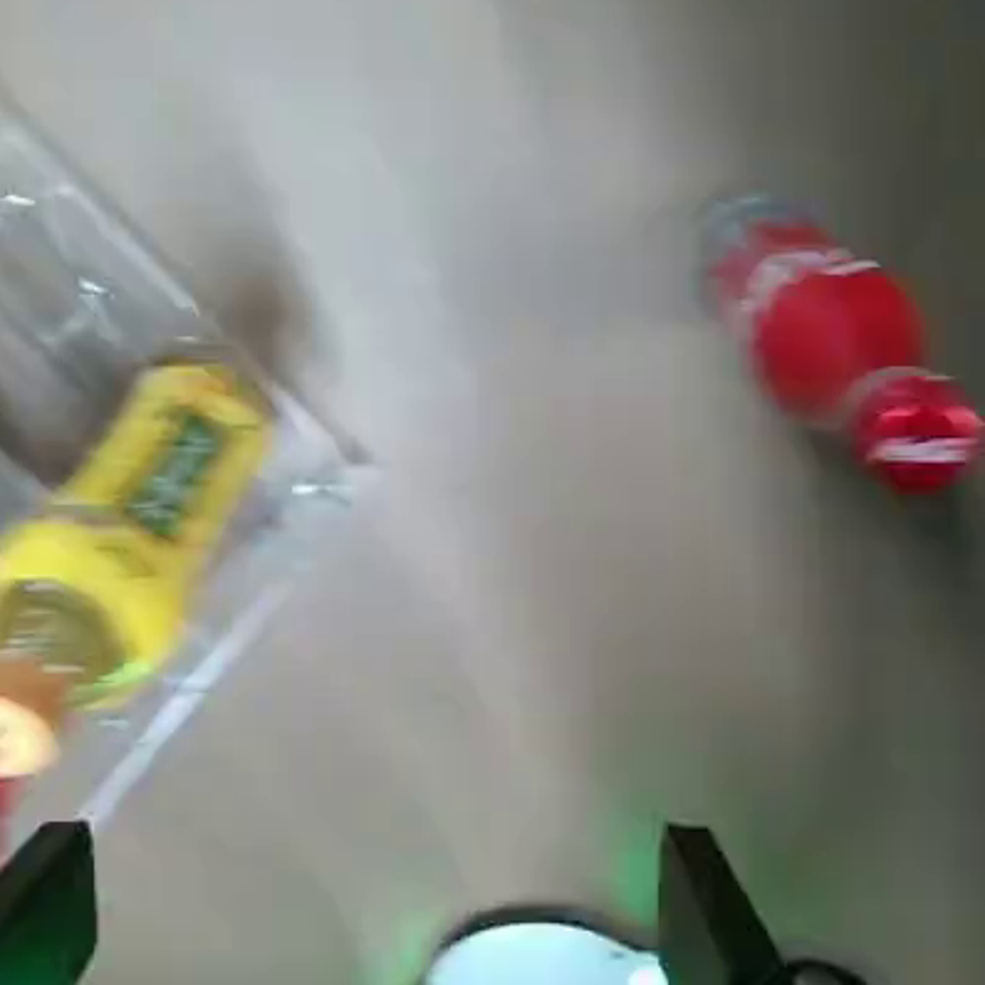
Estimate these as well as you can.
<question>How far forward, along the gripper's axis, is the red cap from the tips of the jaws? Round it. Reply in plain English.</question>
<answer>Around 3 in forward.</answer>
<question>Determine the left-right offset of the red cap from the fingertips. Round it. Reply in plain English.</question>
<answer>Close to 5 in to the right.</answer>
<question>Do the fingers need to come up or go down in the wrist cam's view to aim at the red cap? Reply in plain English.</question>
<answer>It has to go up to point at the red cap.</answer>
